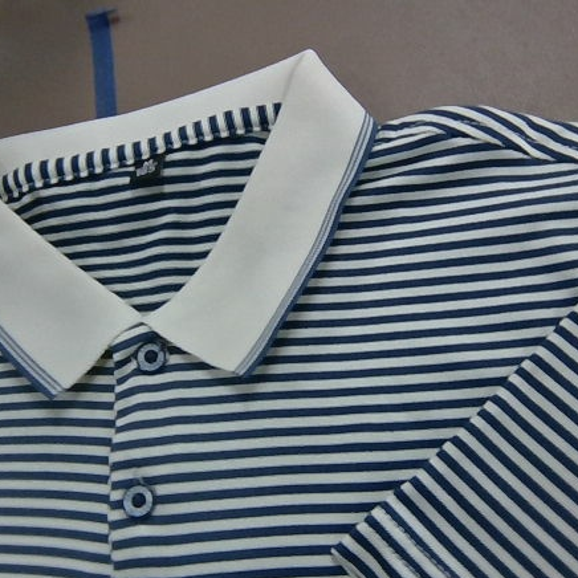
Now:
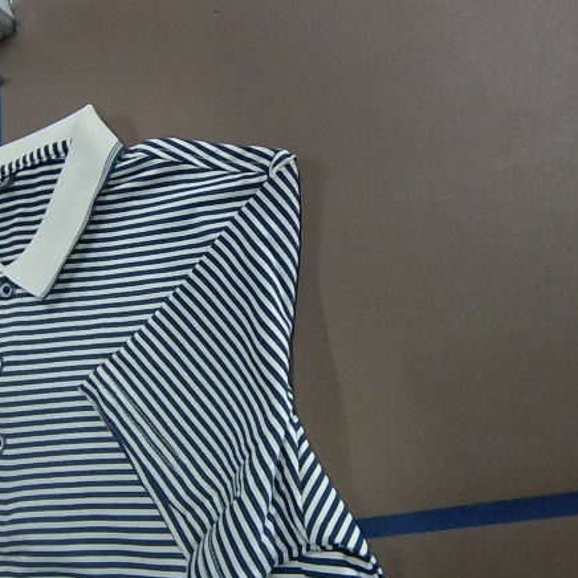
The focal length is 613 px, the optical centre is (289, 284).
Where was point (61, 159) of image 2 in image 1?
[255, 136]
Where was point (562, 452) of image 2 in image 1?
out of view
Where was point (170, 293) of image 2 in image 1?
[510, 371]
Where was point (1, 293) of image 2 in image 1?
[141, 363]
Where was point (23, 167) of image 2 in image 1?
[180, 146]
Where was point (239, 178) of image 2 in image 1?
out of view
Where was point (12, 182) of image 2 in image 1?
[159, 169]
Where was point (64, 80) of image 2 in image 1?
[237, 19]
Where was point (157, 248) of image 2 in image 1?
[466, 290]
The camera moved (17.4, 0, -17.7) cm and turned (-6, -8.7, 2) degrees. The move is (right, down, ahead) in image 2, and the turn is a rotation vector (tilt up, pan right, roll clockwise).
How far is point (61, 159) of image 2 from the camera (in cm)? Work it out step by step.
Match in image 1: (255, 136)
Lens distortion: small
With the camera's turn undone = (255, 136) rotated by (6, 8.7, -2) degrees = (342, 65)
Parallax in x = 342 − 61 = 281 px
Pixels from centre = 342 − 289 = 53 px
Depth = (focal length × move right − pixels from centre × move ahead) / parallax = (613 × 17.4 − 53 × (-17.7)) / 281 = (10666.2 − (-938.1)) / 281 = 11604.3 / 281 = 41.3 cm
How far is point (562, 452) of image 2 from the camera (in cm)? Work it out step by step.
Match in image 1: out of view, so can't triangulate
Depth by eye ≈ 27.7 cm
